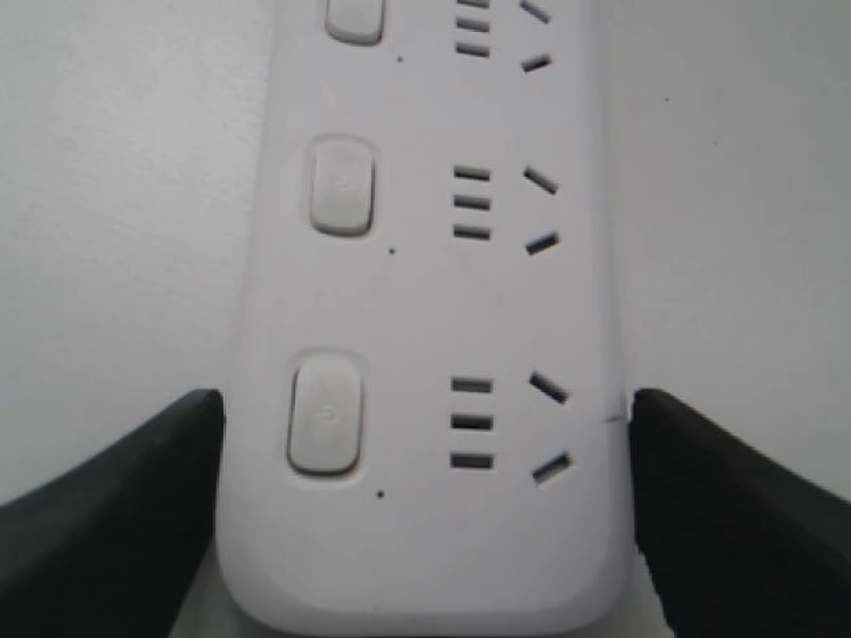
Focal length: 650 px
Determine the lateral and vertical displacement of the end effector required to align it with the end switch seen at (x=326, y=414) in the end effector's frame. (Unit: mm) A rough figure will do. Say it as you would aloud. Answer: left: eighteen millimetres, up: fifteen millimetres
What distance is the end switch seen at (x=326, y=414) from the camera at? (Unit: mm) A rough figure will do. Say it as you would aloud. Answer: one hundred eight millimetres
